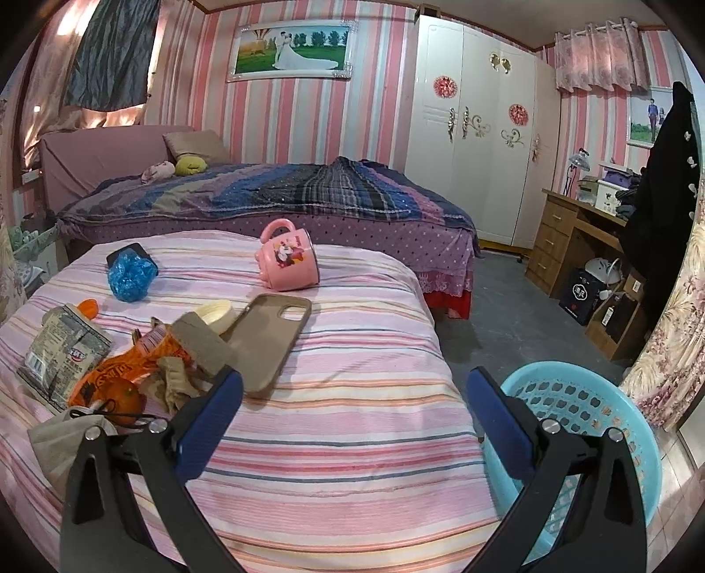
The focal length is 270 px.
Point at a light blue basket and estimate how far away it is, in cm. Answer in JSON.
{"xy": [571, 395], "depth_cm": 24.4}
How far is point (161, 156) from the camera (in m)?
1.777
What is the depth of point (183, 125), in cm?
217.5
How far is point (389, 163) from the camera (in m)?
2.610
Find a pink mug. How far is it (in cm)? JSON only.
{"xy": [287, 261], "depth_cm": 32.7}
